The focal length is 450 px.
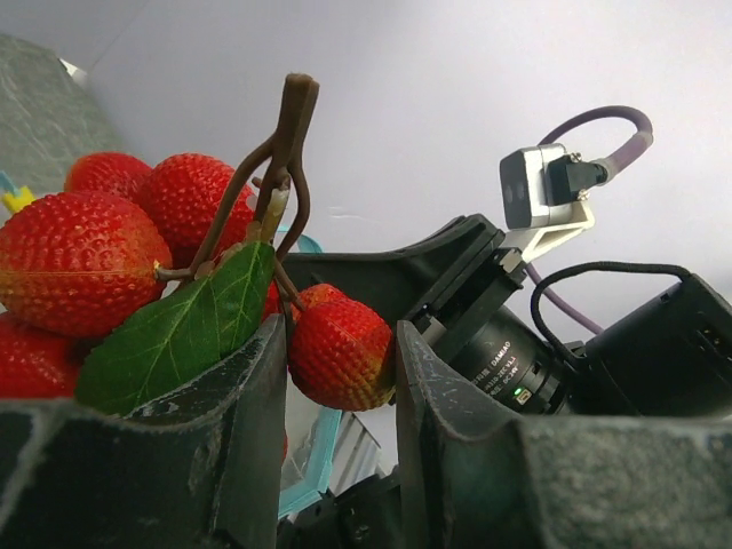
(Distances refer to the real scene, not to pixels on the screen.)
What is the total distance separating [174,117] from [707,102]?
77.1 cm

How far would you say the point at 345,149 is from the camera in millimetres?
674

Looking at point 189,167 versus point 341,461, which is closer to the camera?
point 189,167

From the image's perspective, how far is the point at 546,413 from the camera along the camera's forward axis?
207 mm

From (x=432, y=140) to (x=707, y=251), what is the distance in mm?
408

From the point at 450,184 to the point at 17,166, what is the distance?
533 millimetres

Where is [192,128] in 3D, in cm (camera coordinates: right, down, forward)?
(-27.9, -24.2, 72.3)

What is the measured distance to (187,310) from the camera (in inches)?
4.20

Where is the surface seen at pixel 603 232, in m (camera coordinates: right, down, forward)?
(0.338, -0.063, 0.630)

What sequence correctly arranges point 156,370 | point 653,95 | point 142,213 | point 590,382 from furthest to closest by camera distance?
point 653,95 > point 590,382 > point 142,213 > point 156,370

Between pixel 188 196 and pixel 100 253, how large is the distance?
3.2 centimetres

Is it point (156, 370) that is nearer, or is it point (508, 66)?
point (156, 370)

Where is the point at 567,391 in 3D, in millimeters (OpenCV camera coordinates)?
(96, 54, 211)

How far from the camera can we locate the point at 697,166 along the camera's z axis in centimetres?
59.3

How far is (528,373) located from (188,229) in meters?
0.16

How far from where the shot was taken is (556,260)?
2.130ft

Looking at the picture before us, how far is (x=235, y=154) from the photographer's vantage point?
71.4 cm

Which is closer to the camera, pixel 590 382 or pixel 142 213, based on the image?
pixel 142 213

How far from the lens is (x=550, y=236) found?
0.22 meters

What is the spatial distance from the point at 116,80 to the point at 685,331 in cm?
85.9

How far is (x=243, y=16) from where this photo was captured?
675 mm

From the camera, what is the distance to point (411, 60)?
633 mm

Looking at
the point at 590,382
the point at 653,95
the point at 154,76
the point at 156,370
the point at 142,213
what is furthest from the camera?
the point at 154,76
